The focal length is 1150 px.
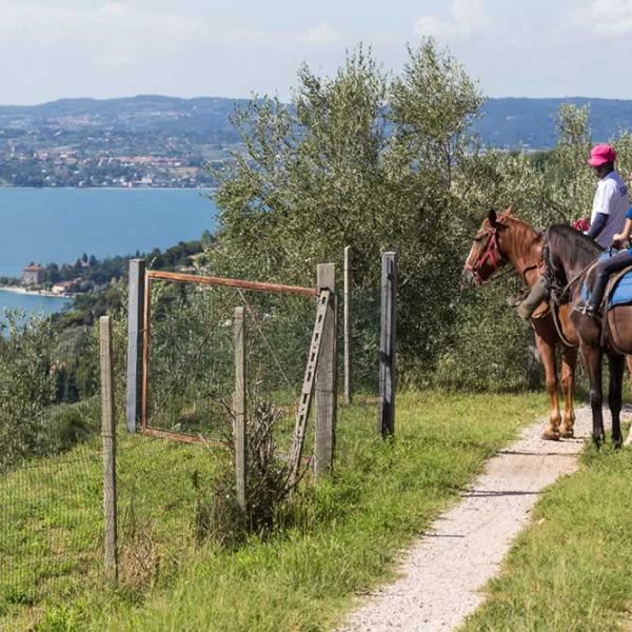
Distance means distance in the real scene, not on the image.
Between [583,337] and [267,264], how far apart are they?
12.5m

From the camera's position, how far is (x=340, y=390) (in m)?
13.6

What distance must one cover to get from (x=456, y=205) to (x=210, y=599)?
56.5 ft

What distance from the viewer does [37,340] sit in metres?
43.0

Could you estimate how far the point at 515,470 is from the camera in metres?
12.6

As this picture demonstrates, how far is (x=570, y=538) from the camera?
884cm

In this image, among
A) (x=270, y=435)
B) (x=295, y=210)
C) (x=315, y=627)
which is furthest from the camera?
(x=295, y=210)

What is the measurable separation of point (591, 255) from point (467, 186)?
11685 mm

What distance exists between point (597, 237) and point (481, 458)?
2.88 meters

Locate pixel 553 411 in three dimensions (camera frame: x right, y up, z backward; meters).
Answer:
(3.07, -1.23, -14.82)

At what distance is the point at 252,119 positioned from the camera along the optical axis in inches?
1068

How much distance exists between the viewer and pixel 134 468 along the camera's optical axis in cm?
1172

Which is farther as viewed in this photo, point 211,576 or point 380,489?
point 380,489

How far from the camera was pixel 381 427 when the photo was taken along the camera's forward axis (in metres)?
13.4

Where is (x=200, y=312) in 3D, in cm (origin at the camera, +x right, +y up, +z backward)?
(-151, 5, -1502)

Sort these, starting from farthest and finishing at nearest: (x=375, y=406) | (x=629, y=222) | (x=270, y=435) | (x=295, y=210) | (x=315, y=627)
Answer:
(x=295, y=210)
(x=375, y=406)
(x=629, y=222)
(x=270, y=435)
(x=315, y=627)

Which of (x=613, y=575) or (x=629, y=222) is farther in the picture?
(x=629, y=222)

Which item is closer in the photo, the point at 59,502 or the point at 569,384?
the point at 59,502

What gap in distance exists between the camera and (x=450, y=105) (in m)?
24.7

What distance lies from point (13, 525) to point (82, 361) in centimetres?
1956

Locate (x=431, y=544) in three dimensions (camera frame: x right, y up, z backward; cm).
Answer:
(95, -187, -939)

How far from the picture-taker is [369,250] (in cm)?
2317

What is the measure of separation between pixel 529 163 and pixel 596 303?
14.4m
